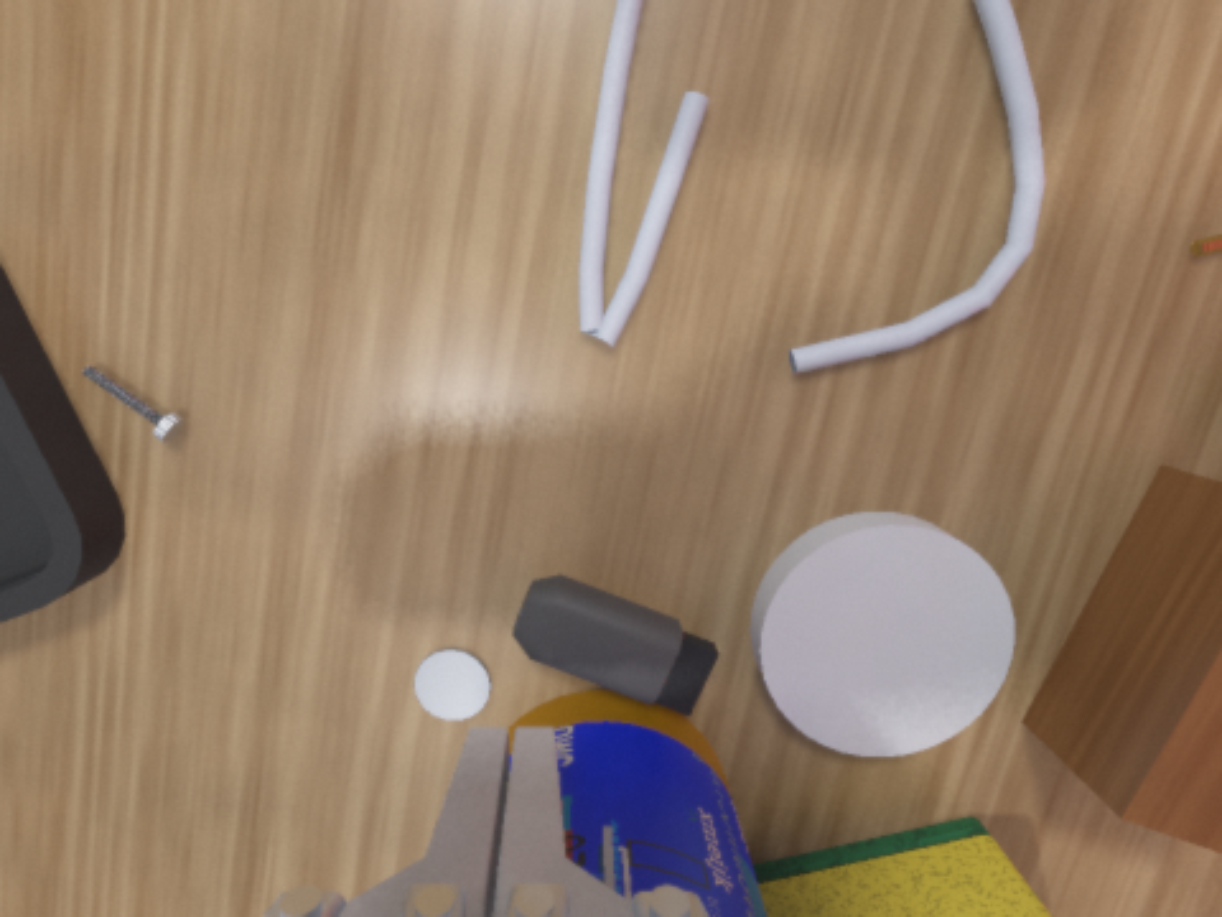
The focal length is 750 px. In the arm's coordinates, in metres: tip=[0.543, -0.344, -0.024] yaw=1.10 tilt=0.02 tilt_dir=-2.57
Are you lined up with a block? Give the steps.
Block: at (1215, 666)
Where the gripper would land: (534, 642)
Gap right in the picture: about 0.135 m
Gap up in the picture: about 0.007 m (as if seen from straight overhead; perspective puts the point's pixel below the landing spot)
Picture right, in the arm's axes = (cos(yaw), sin(yaw)) = (cos(1.10), sin(1.10)) = (0.454, 0.891)
Picture up, in the arm's axes = (-sin(yaw), cos(yaw)) = (-0.891, 0.454)
Move = gap right * picture right + gap up * picture up = 0.135 * (0.454, 0.891) + 0.007 * (-0.891, 0.454) = (0.055, 0.123) m
Target = tip + move = (0.543, -0.344) + (0.055, 0.123) = (0.598, -0.221) m
Distance to move = sqrt(0.055^2 + 0.123^2) = 0.135 m
Lined up (within 0.02 m)? 0.135 >= 0.02, so no
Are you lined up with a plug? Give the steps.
Plug: at (614, 643)
Where the gripper would land: (534, 642)
Gap right in the picture: about 0.019 m
Gap up in the picture: about 0.001 m
Picture right, in the arm's axes = (cos(yaw), sin(yaw)) = (cos(1.10), sin(1.10)) = (0.454, 0.891)
Picture up, in the arm's axes = (-sin(yaw), cos(yaw)) = (-0.891, 0.454)
Move = gap right * picture right + gap up * picture up = 0.019 * (0.454, 0.891) + 0.001 * (-0.891, 0.454) = (0.008, 0.017) m
Target = tip + move = (0.543, -0.344) + (0.008, 0.017) = (0.551, -0.327) m
Distance to move = sqrt(0.008^2 + 0.017^2) = 0.019 m
Lined up (within 0.02 m)? 0.019 < 0.02, so yes
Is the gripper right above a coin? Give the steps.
Coin: at (451, 683)
Where the gripper would land: (534, 642)
Gap right in the picture: about -0.023 m
Gap up in the picture: about -0.017 m
Picture right, in the arm's axes = (cos(yaw), sin(yaw)) = (cos(1.10), sin(1.10)) = (0.454, 0.891)
Picture up, in the arm's axes = (-sin(yaw), cos(yaw)) = (-0.891, 0.454)
Move = gap right * picture right + gap up * picture up = -0.023 * (0.454, 0.891) + (-0.017) * (-0.891, 0.454) = (0.005, -0.028) m
Target = tip + move = (0.543, -0.344) + (0.005, -0.028) = (0.548, -0.372) m
Distance to move = sqrt(0.005^2 + (-0.028)^2) = 0.028 m
Lined up (within 0.02 m)? 0.028 >= 0.02, so no
